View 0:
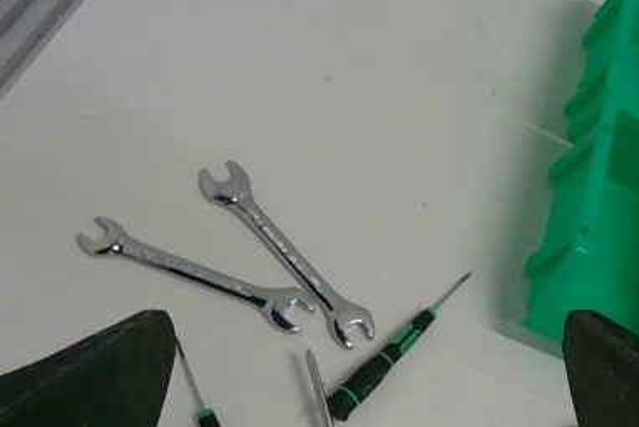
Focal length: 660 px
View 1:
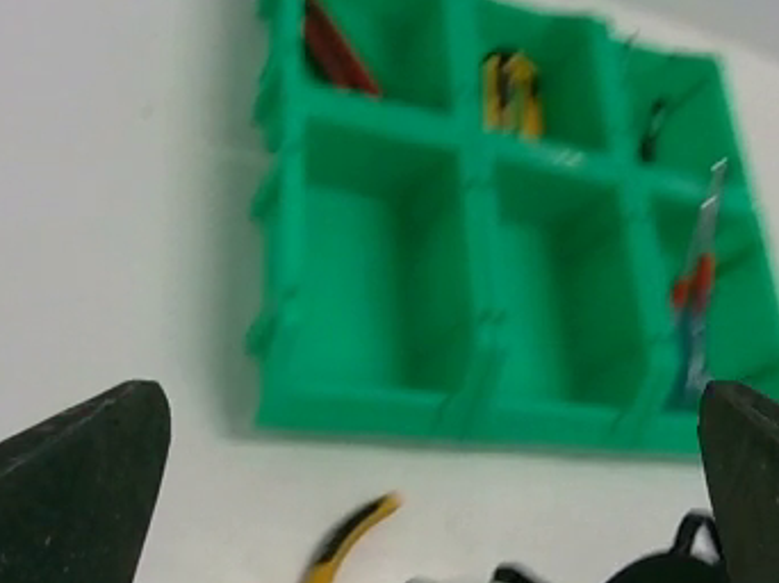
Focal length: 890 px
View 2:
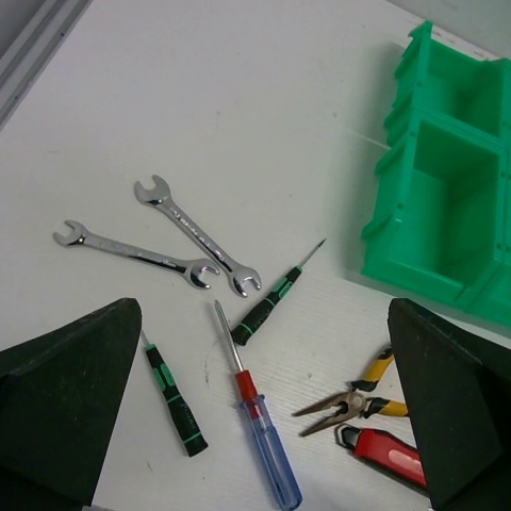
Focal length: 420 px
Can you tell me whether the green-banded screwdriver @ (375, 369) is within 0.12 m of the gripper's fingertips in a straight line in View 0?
No
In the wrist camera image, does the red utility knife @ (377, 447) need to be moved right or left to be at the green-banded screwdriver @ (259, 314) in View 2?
Left
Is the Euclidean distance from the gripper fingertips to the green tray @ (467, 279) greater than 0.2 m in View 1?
Yes
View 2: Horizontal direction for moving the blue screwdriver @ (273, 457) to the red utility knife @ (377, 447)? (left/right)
Right
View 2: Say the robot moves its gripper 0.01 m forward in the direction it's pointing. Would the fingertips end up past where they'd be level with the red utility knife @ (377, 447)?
No
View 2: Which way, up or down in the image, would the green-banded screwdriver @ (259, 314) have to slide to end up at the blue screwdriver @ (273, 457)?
Down
